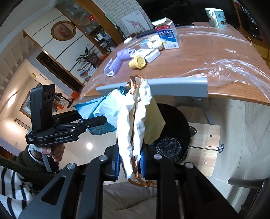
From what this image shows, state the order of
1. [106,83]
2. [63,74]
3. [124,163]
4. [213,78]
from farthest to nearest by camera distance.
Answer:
[63,74]
[106,83]
[213,78]
[124,163]

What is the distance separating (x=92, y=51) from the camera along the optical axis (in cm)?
172.3

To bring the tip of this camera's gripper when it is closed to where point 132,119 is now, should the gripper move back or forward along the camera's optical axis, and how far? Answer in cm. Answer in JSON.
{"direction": "back", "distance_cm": 3.8}

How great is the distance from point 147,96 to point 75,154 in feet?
6.219

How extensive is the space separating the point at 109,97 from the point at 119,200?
1.081 ft

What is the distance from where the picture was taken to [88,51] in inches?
64.56

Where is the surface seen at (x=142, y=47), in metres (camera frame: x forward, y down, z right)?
(0.314, -0.233, 0.039)

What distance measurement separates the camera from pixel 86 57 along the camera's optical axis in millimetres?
1586

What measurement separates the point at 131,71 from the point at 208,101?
0.953m

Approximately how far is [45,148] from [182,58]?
35.0 centimetres

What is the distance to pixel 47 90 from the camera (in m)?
0.157

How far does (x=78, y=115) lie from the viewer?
0.739 ft

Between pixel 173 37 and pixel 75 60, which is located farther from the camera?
pixel 75 60

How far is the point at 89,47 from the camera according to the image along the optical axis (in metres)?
1.646

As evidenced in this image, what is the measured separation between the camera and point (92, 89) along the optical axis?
360mm

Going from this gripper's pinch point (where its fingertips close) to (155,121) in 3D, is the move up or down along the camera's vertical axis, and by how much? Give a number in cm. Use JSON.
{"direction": "up", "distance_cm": 2.5}

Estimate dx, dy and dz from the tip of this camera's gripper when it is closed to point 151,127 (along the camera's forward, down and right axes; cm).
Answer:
(0.6, -1.7, 2.6)

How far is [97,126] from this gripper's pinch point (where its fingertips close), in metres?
0.089

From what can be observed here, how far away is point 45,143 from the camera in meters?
0.123

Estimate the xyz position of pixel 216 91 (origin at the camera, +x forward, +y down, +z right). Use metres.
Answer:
(0.119, -0.033, 0.135)

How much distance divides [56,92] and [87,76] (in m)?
2.066

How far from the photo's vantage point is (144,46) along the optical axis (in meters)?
0.307

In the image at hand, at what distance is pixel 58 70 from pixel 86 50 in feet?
5.167

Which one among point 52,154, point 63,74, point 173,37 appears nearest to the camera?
point 52,154

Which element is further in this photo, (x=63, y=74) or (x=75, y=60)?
(x=63, y=74)

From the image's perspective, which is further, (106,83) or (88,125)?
(106,83)

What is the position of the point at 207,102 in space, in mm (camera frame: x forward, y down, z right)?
(829, -108, 757)
